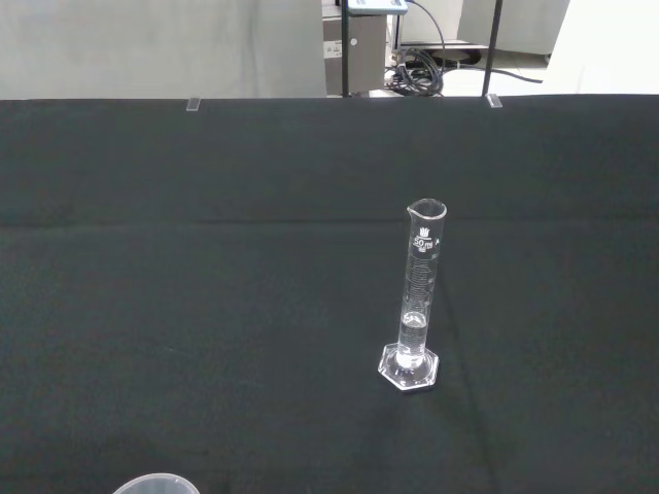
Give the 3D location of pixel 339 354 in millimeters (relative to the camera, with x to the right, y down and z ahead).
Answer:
(7, 109, 639)

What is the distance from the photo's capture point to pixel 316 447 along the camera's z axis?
56.0cm

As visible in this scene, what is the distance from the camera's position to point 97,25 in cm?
191.2

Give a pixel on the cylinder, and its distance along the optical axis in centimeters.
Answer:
[417, 304], 55.6 centimeters

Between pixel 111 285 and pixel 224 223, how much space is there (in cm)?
16.0

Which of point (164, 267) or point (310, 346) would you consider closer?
point (310, 346)

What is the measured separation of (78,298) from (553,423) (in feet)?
1.662

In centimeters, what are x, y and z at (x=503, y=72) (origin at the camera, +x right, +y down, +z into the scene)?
(73.0, -75.3, 271.0)

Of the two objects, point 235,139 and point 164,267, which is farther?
point 235,139

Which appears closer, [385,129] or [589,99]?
[385,129]

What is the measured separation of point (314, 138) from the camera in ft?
3.170

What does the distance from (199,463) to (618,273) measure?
1.675 feet

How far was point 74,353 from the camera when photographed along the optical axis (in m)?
0.639

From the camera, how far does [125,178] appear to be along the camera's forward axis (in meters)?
0.880

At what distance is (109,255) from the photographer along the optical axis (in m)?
0.754

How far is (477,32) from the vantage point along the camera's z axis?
6.794 ft

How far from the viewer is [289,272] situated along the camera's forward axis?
0.734m

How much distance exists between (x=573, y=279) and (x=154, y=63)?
1.645 m
